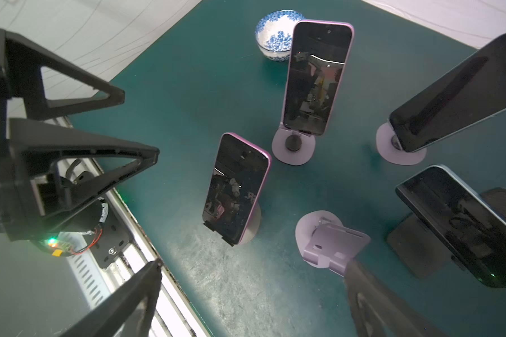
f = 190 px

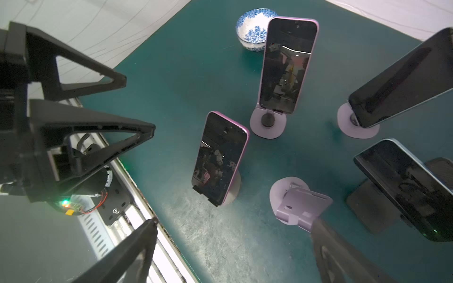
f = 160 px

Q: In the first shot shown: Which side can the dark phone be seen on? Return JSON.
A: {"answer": "right"}
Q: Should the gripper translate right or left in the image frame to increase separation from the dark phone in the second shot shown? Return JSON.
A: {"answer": "left"}
